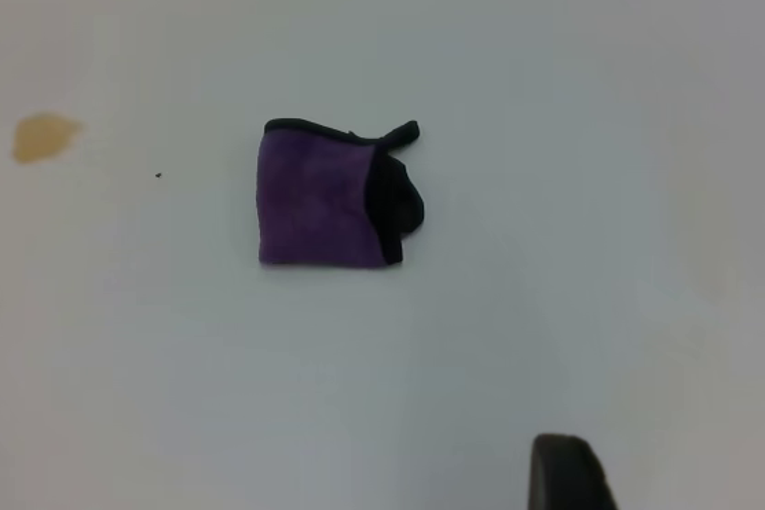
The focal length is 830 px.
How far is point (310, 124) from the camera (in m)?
0.604
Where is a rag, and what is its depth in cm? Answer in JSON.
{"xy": [337, 195], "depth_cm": 56.9}
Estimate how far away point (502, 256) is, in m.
0.566
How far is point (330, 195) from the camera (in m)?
0.569
